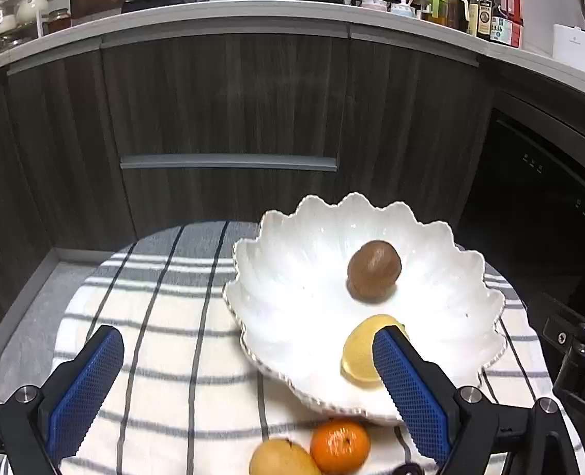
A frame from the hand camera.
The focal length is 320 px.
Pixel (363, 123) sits 74.2 cm from the camera.
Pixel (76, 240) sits 92.5 cm from the camera.
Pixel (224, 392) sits 25.7 cm from the camera.
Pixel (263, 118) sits 73.0 cm from the camera.
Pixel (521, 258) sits 59.8 cm from the camera.
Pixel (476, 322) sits 29.3 cm from the camera.
